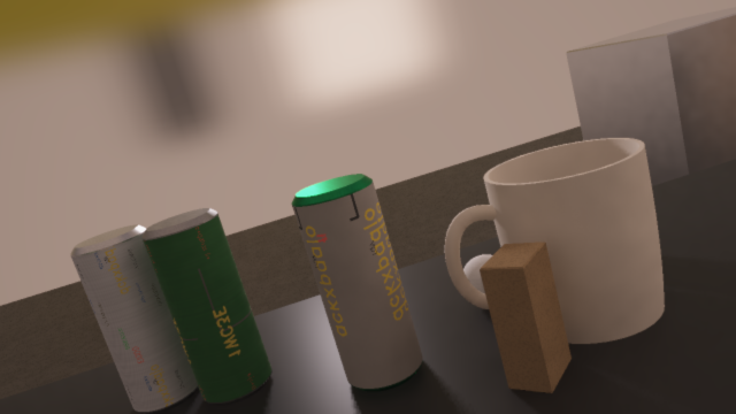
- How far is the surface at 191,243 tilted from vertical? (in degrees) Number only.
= 0
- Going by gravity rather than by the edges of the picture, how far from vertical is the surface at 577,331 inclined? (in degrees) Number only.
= 6
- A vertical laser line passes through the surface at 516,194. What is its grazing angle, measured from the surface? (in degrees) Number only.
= 0
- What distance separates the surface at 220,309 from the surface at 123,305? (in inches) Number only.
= 3
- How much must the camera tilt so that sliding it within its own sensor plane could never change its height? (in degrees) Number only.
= 78
